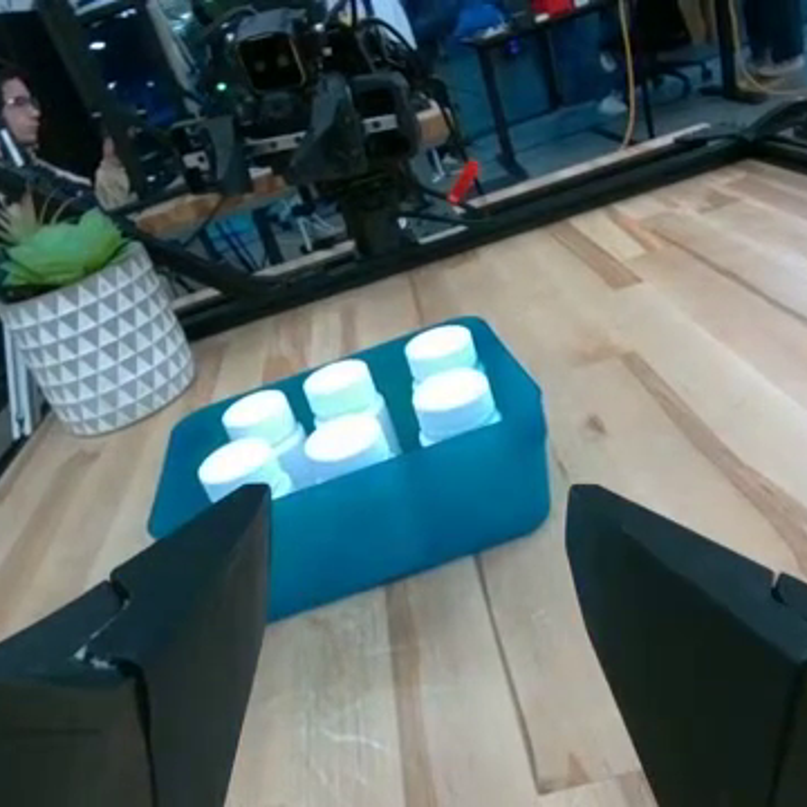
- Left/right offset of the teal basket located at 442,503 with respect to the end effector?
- I'd say 21 mm right.
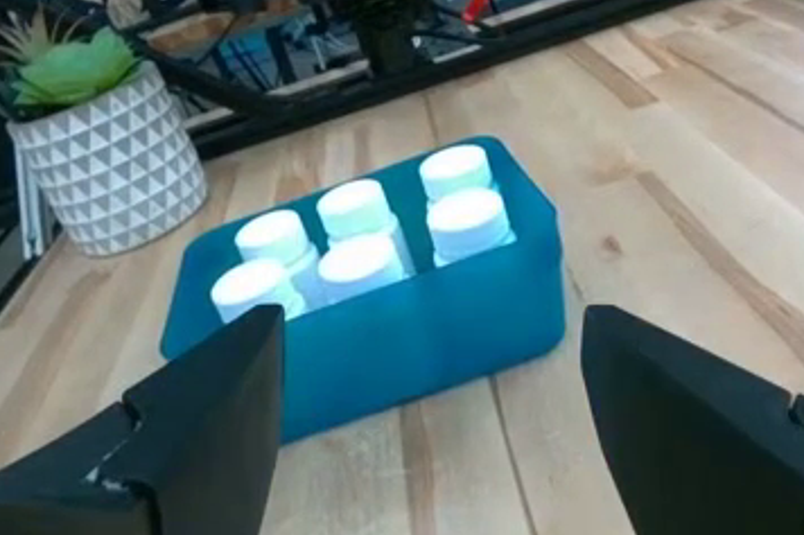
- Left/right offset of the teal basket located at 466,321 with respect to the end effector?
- I'd say 25 mm right.
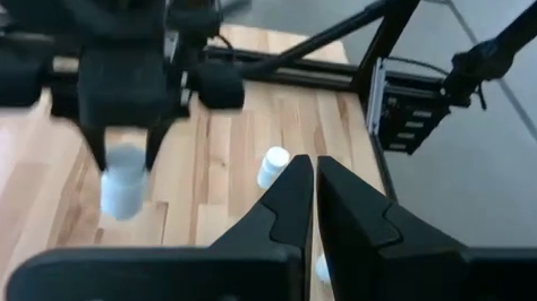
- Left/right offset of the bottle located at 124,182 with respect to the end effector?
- I'd say 156 mm left.
